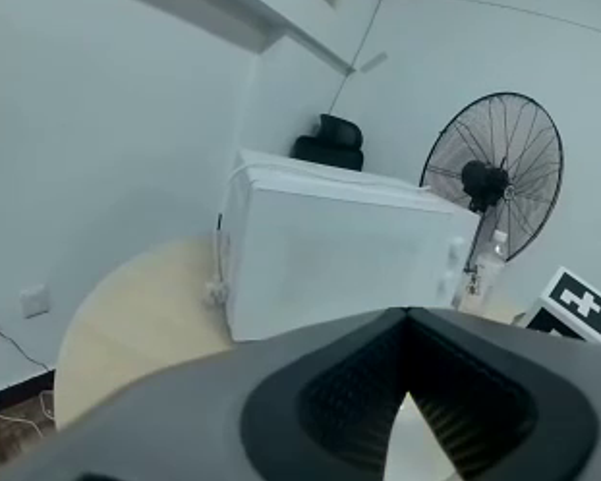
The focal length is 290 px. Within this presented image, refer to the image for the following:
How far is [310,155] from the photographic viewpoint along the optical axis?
1.48 m

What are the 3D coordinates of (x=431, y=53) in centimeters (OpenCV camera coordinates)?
(73.3, -111.3, 137.3)

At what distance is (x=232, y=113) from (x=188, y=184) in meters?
0.36

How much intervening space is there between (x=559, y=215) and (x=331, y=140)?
1.38 meters

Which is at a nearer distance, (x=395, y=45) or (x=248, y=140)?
(x=248, y=140)

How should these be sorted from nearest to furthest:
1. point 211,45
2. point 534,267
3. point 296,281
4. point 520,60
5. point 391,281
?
point 296,281 → point 391,281 → point 211,45 → point 520,60 → point 534,267

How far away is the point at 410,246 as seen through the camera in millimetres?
499

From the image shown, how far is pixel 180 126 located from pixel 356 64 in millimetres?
1170

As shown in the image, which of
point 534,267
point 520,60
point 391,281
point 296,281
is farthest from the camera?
point 534,267

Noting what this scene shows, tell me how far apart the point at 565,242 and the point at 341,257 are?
5.233 feet

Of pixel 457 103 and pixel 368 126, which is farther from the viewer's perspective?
pixel 368 126

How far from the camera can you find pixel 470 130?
0.97 metres

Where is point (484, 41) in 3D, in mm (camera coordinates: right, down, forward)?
(1006, -1139, 1188)

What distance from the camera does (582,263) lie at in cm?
120.0

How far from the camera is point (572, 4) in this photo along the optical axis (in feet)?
2.68

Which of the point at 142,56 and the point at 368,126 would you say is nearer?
the point at 142,56

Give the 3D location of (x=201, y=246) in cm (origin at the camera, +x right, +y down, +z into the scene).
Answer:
(-24.7, 1.9, 77.2)

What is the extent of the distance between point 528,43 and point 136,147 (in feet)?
6.54

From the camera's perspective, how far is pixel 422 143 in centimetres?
153.8

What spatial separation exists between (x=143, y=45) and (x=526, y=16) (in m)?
1.92

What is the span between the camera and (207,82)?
42.48 inches

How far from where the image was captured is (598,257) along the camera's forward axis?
44.90 inches

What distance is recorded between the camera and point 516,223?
1002 mm
